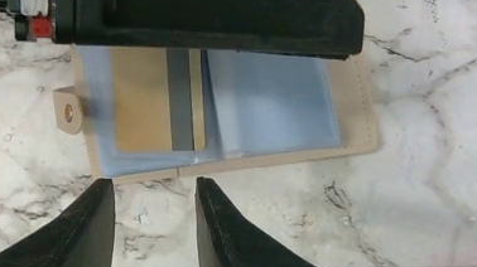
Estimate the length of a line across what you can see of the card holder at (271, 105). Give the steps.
True span: about 16.2 cm
Edge pixels: (56, 115), (375, 115)
Span in pixels = 375 - 56 = 319 px
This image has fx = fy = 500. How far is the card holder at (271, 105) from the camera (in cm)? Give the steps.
Distance = focal length * true span / span in pixels = 500 * 16.2 / 319 = 25.4 cm
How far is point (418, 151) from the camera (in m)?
0.209
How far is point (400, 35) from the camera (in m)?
0.209
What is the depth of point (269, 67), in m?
0.237
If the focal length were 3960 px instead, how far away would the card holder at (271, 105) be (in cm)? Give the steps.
Distance = focal length * true span / span in pixels = 3960 * 16.2 / 319 = 201.1 cm
